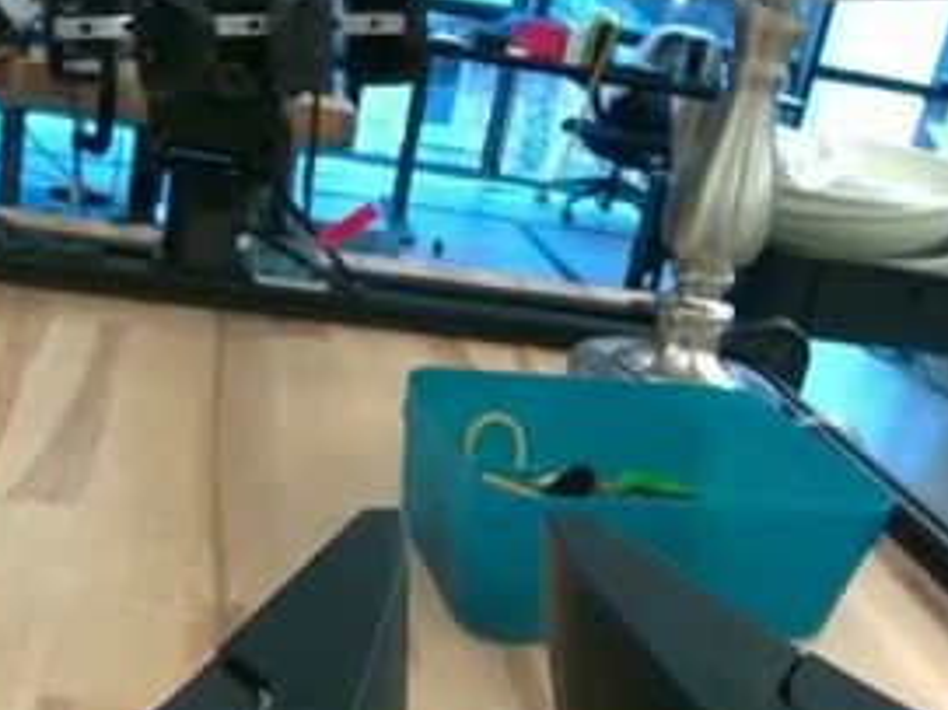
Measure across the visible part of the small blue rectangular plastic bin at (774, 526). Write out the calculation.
Physical size ≈ 19.5 cm
Opposite edges: (402, 503), (884, 524)
Apparent size = sqrt((884 - 402)^2 + (524 - 503)^2) = 482 px
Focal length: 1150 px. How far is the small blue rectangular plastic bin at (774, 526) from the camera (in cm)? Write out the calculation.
Depth = focal length * physical size / apparent size = 1150 * 19.5 / 482 = 46.5 cm
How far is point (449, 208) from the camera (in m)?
4.78
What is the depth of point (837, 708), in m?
0.07
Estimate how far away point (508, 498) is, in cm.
41.2
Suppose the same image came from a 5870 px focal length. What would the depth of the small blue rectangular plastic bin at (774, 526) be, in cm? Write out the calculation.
Depth = focal length * physical size / apparent size = 5870 * 19.5 / 482 = 237.5 cm
